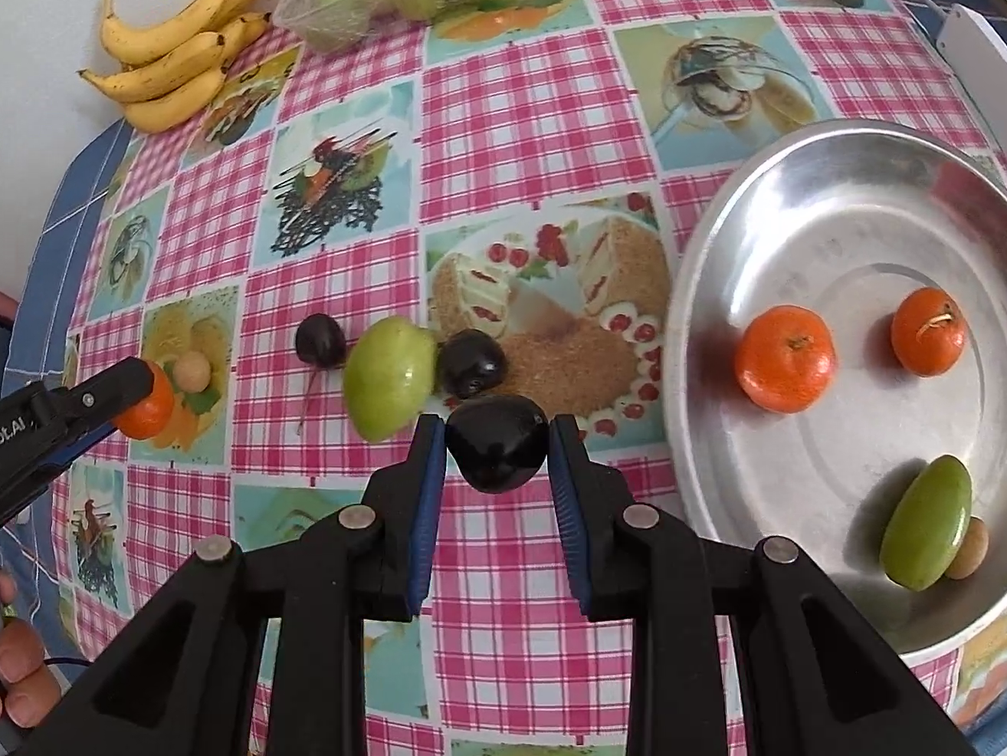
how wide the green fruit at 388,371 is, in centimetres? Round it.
4
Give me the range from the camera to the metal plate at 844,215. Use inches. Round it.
7
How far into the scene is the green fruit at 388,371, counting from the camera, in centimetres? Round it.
18
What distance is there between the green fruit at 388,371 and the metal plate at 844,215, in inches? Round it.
9
